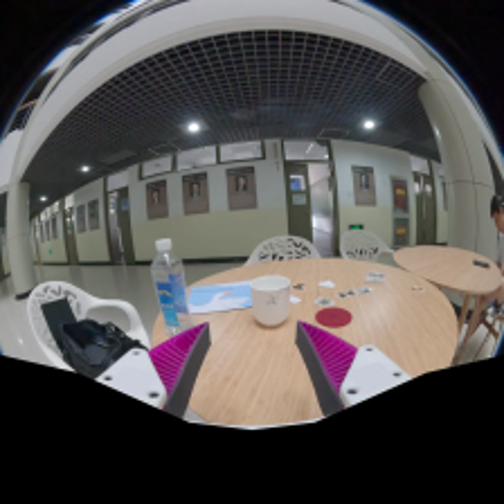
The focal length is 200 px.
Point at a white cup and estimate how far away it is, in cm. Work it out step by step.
Pixel: (273, 300)
Edges: (253, 300), (289, 300)
Apparent size = 289 - 253 = 36 px
Real size ≈ 7.6 cm
Depth = focal length · real size / apparent size = 200 · 7.6 / 36 = 42.2 cm
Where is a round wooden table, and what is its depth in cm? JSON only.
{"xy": [259, 361], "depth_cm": 30.6}
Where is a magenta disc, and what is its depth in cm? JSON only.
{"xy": [334, 318], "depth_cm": 41.9}
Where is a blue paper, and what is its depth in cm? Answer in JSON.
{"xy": [221, 295], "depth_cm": 61.0}
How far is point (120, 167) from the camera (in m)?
3.74
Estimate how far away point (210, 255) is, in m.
4.36
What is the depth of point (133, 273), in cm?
398.1
